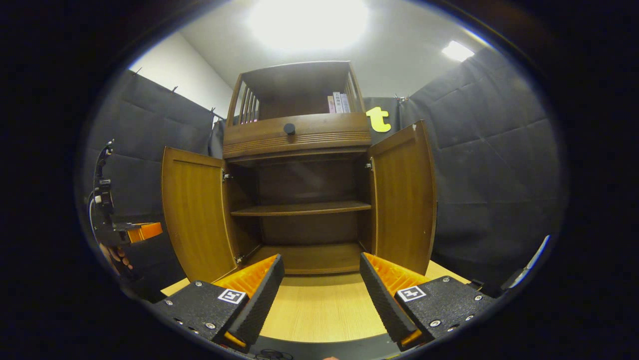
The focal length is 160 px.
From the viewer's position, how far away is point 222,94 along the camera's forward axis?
1.248 meters

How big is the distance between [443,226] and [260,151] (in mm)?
996

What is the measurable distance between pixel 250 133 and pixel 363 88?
49.46 inches

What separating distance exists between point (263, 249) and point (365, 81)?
173.3cm

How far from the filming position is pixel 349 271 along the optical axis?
20.62 inches

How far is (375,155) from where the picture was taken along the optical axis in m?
0.475

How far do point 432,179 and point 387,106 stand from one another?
1258 millimetres

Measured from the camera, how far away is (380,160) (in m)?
0.451

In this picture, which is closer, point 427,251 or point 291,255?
point 427,251

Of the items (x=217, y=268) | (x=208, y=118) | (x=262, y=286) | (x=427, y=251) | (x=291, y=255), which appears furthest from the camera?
(x=208, y=118)

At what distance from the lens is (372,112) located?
1177mm

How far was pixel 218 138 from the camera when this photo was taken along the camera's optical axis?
1.098 meters

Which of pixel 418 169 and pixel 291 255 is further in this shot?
pixel 291 255

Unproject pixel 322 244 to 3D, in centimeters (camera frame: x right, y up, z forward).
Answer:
(1.1, -37.6, 81.6)

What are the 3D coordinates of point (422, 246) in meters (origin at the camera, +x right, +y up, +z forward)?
(0.209, -0.145, 0.259)

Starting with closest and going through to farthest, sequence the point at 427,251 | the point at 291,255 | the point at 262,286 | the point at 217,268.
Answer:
the point at 262,286, the point at 427,251, the point at 217,268, the point at 291,255

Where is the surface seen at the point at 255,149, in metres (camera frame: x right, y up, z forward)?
(-0.213, 0.126, 0.480)

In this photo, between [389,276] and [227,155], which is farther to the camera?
[227,155]

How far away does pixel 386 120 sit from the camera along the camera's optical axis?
45.66 inches

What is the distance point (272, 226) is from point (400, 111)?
1401mm

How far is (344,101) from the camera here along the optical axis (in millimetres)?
734

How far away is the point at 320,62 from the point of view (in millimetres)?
536

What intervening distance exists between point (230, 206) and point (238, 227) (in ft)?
0.377
